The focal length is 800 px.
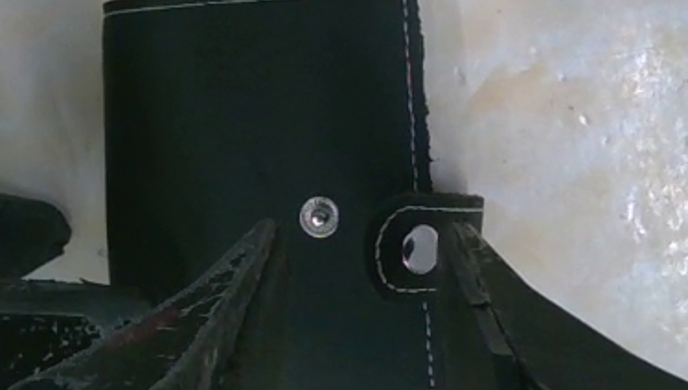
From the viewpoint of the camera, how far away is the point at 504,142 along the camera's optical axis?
0.623ft

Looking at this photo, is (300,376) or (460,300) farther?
(300,376)

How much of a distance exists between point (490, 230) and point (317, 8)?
6.8 centimetres

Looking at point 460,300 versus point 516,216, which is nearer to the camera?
point 460,300

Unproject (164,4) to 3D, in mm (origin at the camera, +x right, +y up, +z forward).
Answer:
(-41, 44, 181)

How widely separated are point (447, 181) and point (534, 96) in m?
0.03

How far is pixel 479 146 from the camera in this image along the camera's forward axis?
0.19 meters

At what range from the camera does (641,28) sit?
18.2cm

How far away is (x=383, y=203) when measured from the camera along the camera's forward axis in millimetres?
178

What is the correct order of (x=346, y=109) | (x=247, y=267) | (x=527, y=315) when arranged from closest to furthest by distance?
(x=527, y=315) → (x=247, y=267) → (x=346, y=109)

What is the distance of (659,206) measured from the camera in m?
0.19

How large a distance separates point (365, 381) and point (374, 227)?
35 millimetres

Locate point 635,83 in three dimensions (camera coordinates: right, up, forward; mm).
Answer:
(69, 26, 184)

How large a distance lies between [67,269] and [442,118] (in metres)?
0.10

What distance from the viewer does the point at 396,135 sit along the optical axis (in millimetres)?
176

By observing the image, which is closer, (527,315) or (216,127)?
(527,315)

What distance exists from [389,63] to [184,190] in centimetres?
5.5

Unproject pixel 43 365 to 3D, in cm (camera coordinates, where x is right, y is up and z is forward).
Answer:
(-5.5, -3.1, 15.3)

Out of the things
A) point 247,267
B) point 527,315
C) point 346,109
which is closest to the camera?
point 527,315

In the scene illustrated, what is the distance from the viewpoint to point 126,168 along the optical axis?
188 mm

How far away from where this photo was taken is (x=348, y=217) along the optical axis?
0.589 ft

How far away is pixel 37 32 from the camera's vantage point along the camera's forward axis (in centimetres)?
20.2

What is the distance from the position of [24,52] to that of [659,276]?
167mm
